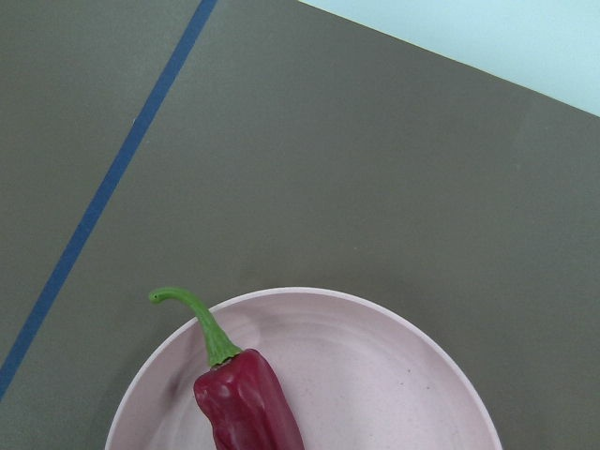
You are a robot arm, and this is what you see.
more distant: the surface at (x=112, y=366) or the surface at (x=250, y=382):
The surface at (x=112, y=366).
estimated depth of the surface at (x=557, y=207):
242 mm.
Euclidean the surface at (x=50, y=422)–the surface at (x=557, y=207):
321 mm.
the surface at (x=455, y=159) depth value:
253 mm.
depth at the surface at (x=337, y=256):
253 mm.
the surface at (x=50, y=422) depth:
261 mm.
